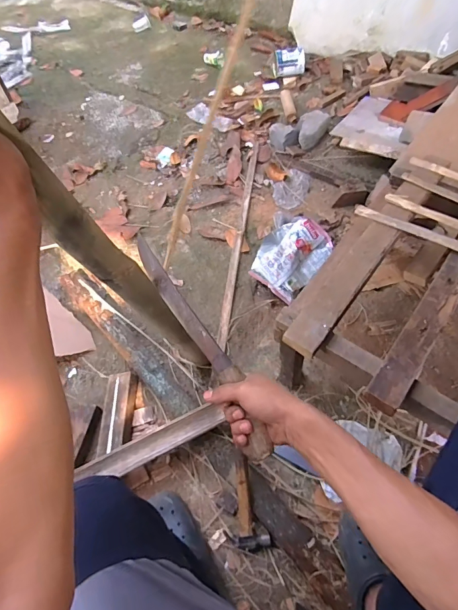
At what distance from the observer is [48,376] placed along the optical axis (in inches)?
10.40

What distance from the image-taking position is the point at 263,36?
1859 mm

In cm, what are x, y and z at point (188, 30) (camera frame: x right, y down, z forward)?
(-21.3, -146.3, 197.5)

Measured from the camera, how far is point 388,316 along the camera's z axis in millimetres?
1037

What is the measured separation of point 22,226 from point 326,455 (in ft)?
1.217

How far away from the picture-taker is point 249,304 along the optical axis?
3.676ft

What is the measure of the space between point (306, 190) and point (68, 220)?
1.095 m

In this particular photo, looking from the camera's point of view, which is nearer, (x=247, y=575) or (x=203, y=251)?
(x=247, y=575)

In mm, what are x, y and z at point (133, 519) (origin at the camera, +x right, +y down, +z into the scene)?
(-107, 240, 434)

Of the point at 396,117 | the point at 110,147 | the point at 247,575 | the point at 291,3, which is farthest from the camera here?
the point at 291,3

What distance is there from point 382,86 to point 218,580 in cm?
163.9

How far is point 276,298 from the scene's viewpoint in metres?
1.129

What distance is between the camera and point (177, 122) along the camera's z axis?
1.591m

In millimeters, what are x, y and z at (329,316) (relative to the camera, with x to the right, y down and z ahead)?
(190, 21, 710)

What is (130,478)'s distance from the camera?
2.869ft

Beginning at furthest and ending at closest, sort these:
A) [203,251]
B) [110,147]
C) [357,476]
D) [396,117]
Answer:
[110,147] > [396,117] > [203,251] > [357,476]

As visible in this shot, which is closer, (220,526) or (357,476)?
(357,476)

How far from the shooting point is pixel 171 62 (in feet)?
6.017

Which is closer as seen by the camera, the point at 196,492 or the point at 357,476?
the point at 357,476

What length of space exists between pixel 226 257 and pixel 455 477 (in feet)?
2.891

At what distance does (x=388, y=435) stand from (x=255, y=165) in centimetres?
100.8

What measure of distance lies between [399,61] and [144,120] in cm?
109.2

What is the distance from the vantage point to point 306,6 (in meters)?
1.707
